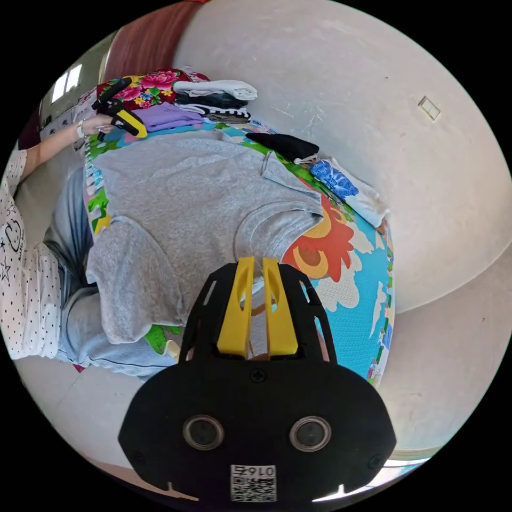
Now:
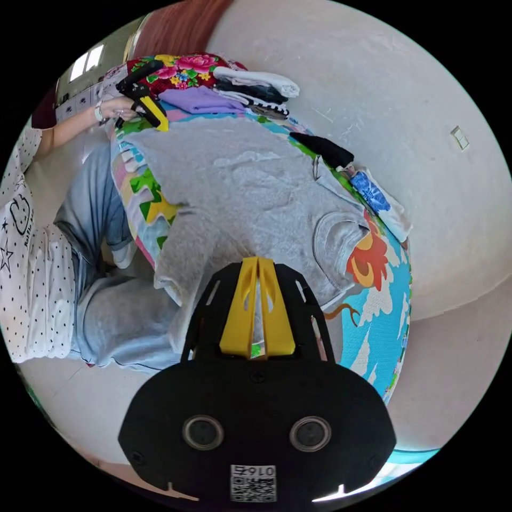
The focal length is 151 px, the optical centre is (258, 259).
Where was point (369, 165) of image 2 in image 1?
[335, 153]
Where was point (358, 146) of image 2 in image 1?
[322, 137]
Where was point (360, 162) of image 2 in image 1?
[326, 153]
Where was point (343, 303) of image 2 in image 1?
hidden
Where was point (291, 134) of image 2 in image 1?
[247, 135]
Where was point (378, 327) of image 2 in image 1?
[335, 324]
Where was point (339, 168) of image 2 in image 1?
[297, 160]
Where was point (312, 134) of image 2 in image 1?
[274, 132]
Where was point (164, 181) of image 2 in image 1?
[110, 197]
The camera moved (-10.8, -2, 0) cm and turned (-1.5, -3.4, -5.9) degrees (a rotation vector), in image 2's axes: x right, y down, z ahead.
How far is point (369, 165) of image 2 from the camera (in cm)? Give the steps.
Same point in image 1: (335, 153)
Lens distortion: too large to triangulate
Estimated depth ~ 63.6 cm
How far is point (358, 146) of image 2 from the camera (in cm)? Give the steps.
Same point in image 1: (322, 137)
Lens distortion: too large to triangulate
Estimated depth ~ 61.6 cm
